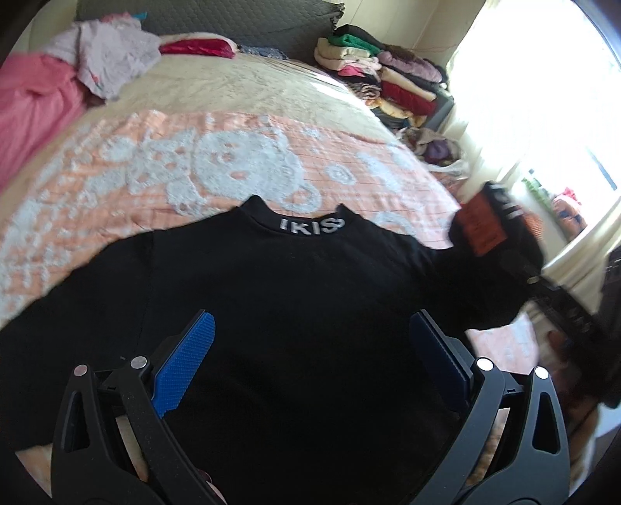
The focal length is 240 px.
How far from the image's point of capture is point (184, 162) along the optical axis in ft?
1.030

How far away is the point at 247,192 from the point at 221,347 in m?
0.214

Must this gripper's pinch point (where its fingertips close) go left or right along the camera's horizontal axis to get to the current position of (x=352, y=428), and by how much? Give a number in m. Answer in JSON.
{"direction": "right", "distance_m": 0.038}

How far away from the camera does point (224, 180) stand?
0.318m

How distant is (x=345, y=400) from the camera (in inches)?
7.11

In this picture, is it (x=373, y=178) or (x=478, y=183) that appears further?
(x=478, y=183)

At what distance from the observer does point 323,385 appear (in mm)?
184

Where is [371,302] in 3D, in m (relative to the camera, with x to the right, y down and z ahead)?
(0.071, 0.063, 0.264)

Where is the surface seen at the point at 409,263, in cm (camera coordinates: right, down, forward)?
(14.4, 2.3, 32.5)

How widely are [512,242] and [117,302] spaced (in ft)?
1.116

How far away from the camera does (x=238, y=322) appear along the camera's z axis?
197 millimetres

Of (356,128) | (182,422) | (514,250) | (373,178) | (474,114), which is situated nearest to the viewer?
(182,422)

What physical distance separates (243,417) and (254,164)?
0.349m

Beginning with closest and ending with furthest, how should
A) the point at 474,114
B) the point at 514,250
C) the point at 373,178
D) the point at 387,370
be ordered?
the point at 514,250 → the point at 387,370 → the point at 373,178 → the point at 474,114

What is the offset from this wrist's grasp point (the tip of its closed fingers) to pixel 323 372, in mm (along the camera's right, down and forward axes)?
(12, 75, 61)

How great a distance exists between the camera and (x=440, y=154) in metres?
1.317

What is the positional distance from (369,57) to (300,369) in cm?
181.0

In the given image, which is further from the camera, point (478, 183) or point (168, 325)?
point (478, 183)

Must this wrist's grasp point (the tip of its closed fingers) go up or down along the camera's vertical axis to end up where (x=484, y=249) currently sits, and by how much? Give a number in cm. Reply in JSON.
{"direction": "up", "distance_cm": 3.3}

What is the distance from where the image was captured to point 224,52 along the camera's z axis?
35.59 inches

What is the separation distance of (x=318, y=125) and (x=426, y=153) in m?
1.082

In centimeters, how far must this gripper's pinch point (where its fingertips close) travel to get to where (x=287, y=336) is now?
8.9

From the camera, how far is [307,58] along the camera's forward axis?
4.788 feet

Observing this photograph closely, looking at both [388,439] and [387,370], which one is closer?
[388,439]

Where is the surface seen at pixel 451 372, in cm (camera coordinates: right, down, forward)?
(5.1, 4.5, 6.6)

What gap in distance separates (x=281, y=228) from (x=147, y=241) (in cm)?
15.3

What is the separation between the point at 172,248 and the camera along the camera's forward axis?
0.208m
